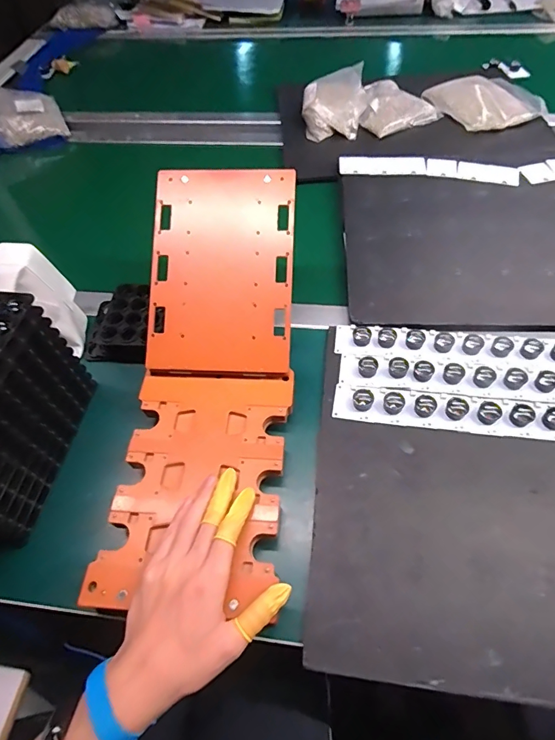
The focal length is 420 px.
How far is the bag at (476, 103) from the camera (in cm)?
81.5
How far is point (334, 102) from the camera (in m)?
0.770
